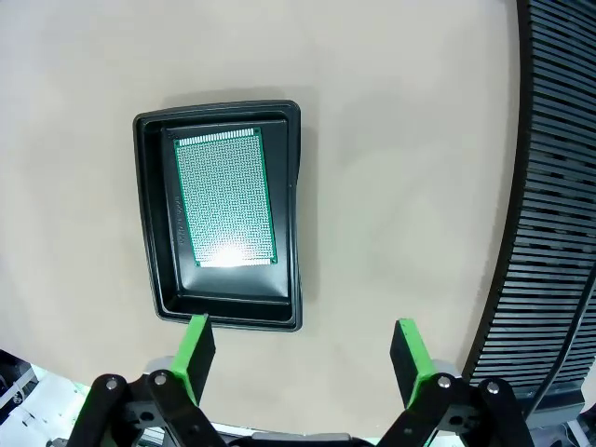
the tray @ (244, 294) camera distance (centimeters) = 31
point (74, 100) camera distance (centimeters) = 27
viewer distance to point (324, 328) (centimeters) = 31
